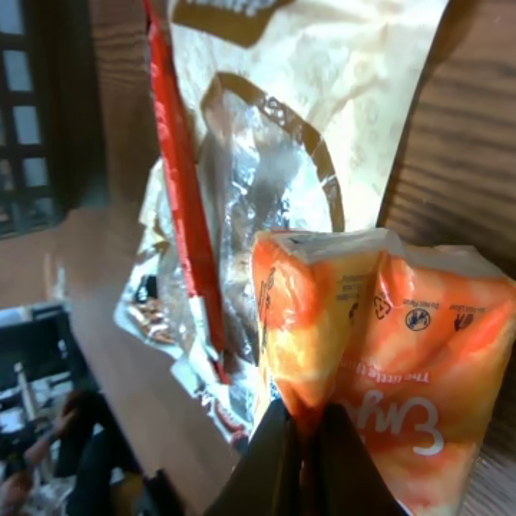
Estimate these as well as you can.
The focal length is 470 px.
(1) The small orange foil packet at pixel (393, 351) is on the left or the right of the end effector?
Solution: Looks like right.
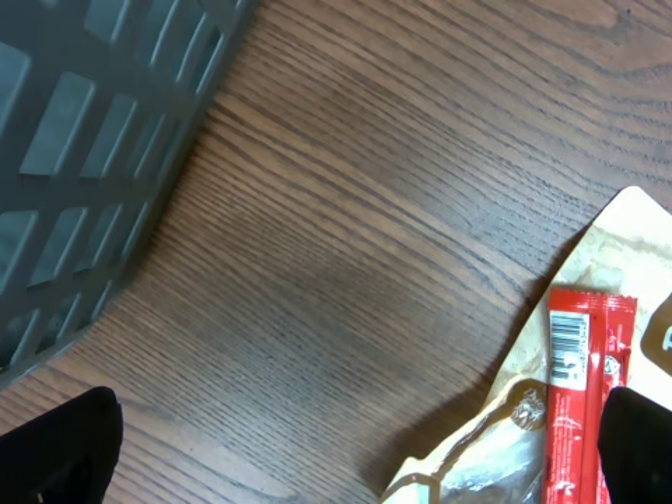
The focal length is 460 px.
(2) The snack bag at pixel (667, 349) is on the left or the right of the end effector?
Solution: Looks like right.
